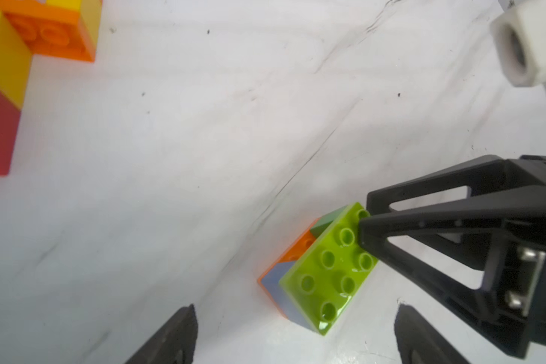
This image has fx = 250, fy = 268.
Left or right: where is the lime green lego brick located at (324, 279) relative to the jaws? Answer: right
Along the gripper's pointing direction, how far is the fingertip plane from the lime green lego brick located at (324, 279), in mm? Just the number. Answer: 31
